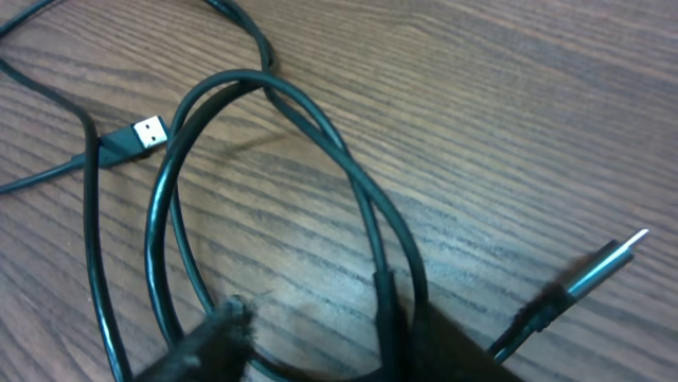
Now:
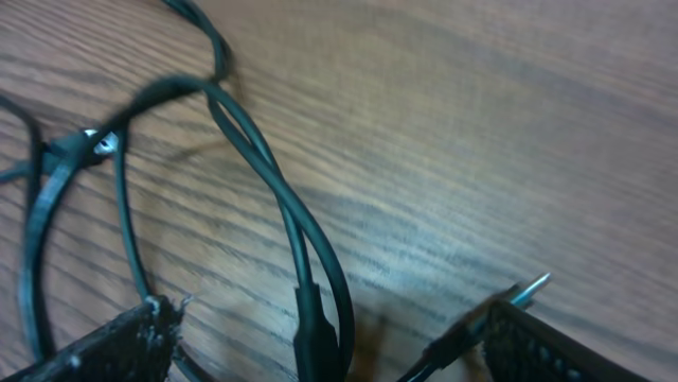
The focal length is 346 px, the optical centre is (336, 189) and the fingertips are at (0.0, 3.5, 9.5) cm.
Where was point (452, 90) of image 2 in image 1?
[492, 80]
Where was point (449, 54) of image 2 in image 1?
[488, 44]
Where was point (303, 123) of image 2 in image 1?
[341, 117]
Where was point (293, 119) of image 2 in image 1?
[332, 112]
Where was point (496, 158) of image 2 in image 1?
[538, 149]
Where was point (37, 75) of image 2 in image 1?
[89, 75]
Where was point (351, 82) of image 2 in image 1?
[388, 74]
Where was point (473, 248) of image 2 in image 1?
[515, 240]
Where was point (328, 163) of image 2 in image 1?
[367, 156]
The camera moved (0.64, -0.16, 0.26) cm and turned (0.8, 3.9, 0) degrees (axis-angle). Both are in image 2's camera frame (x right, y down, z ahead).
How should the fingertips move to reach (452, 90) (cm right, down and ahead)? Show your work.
In image 1: (492, 80)
Lens distortion: small
With the camera's turn undone = (492, 80) rotated by (-0.8, -3.9, 0) degrees = (464, 88)
Shift in x = 464 - 452 = 12 px
Pixels from centre = 464 - 336 = 128 px
Depth = (focal length * move right - pixels from centre * move ahead) / shift = (346 * 0.64 - 128 * 0.26) / 12 = (221.44 - 33.28) / 12 = 188.16 / 12 = 15.7 cm
Right of the camera = (x - centre x) * depth / focal length = (452 - 336) * 15.7 / 346 = 5.3 cm
Down from the camera = (y - centre y) * depth / focal length = (90 - 189) * 15.7 / 346 = -4.5 cm
From the fingertips = (right, down, depth) - fingertips = (5.3, -4.5, 15.7) - (0.0, 3.5, 9.5) = (5.3, -8.0, 6.2) cm
Would closing now pinch that exact spot? no
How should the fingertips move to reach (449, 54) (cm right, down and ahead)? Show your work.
In image 1: (488, 44)
Lens distortion: small
With the camera's turn undone = (488, 44) rotated by (-0.8, -3.9, 0) degrees = (460, 53)
Shift in x = 460 - 449 = 11 px
Pixels from centre = 460 - 336 = 124 px
Depth = (focal length * move right - pixels from centre * move ahead) / shift = (346 * 0.64 - 124 * 0.26) / 11 = (221.44 - 32.24) / 11 = 189.2 / 11 = 17.2 cm
Right of the camera = (x - centre x) * depth / focal length = (449 - 336) * 17.2 / 346 = 5.6 cm
Down from the camera = (y - centre y) * depth / focal length = (54 - 189) * 17.2 / 346 = -6.7 cm
From the fingertips = (right, down, depth) - fingertips = (5.6, -6.7, 17.2) - (0.0, 3.5, 9.5) = (5.6, -10.2, 7.7) cm
Would closing now pinch that exact spot? no
